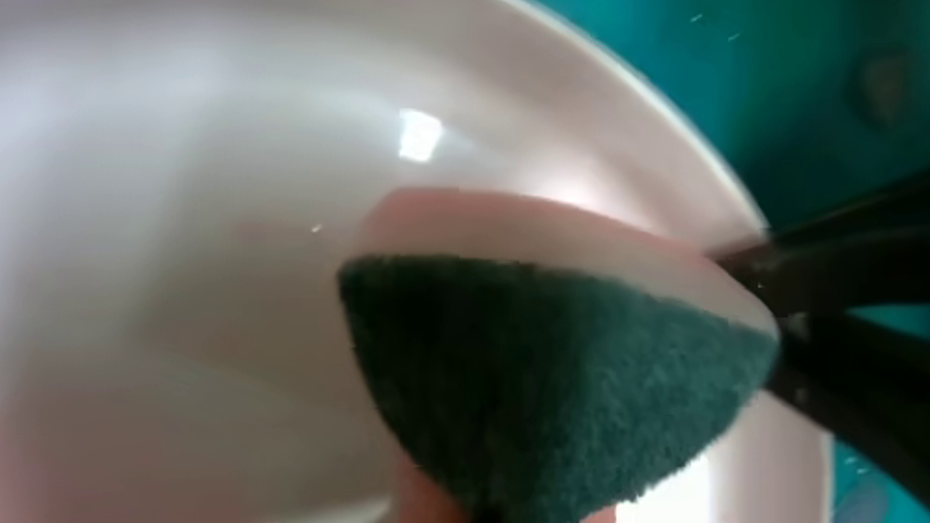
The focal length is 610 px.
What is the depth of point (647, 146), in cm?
9.5
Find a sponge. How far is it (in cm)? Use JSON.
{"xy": [566, 346], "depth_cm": 7.0}
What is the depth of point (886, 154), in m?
0.118
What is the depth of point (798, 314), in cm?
9.6
